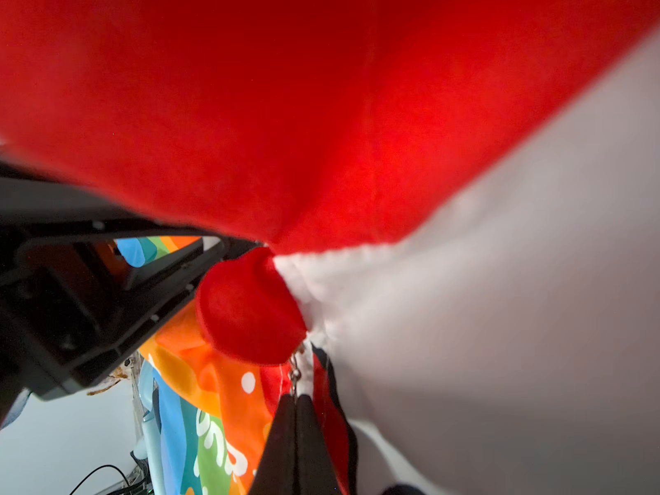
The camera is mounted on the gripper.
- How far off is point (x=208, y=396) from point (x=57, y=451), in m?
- Roughly 0.713 m.
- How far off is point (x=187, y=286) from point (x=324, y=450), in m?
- Roughly 0.064 m.
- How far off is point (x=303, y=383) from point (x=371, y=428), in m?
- Roughly 0.024 m.
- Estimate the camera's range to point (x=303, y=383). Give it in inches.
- Roughly 3.5 in.
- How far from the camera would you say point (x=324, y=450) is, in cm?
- Roughly 6.7 cm.
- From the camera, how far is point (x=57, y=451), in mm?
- Roughly 517 mm.
